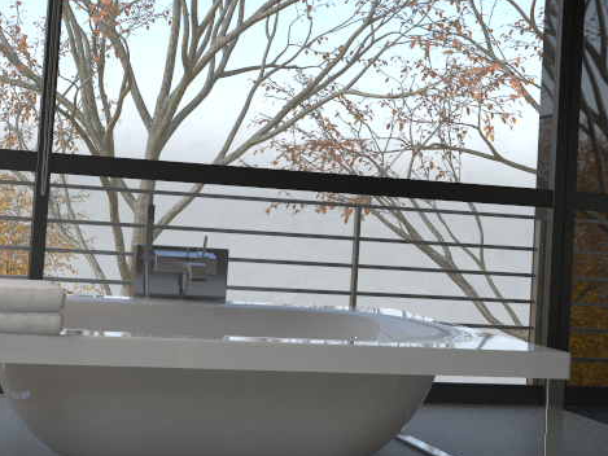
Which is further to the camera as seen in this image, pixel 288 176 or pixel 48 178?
pixel 288 176

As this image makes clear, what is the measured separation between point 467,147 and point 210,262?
11.5 ft

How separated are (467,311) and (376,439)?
388cm

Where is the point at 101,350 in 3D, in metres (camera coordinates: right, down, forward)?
(-0.57, 0.35, 3.26)

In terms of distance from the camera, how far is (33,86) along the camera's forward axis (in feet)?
58.8

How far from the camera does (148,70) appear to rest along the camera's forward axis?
6925 millimetres

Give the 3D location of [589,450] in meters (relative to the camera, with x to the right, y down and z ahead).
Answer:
(1.15, 0.90, 4.91)

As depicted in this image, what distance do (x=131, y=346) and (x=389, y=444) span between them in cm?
167

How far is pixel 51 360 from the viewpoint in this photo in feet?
10.5

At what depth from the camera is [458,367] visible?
3.65m

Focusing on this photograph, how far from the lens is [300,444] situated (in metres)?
3.84

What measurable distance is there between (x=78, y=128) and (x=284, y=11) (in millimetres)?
9708

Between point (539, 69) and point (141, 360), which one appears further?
point (539, 69)

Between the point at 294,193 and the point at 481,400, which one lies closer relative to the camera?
the point at 481,400

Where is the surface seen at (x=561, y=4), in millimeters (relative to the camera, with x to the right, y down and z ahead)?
(1304, -1139, 5937)

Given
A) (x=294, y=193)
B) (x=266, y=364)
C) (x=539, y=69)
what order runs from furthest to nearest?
(x=539, y=69)
(x=294, y=193)
(x=266, y=364)

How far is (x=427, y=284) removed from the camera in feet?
25.0

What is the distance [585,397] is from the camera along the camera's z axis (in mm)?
5747

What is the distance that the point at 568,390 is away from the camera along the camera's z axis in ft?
19.3

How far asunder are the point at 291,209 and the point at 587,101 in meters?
2.03

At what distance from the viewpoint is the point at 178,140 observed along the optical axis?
272 inches

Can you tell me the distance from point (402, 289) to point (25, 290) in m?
4.58

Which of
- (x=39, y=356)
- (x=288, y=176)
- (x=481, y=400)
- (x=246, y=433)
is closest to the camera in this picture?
(x=39, y=356)
